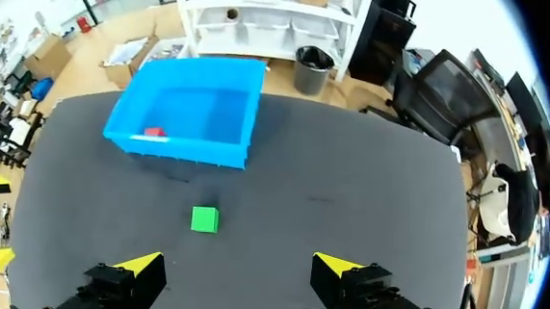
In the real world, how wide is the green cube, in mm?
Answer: 33
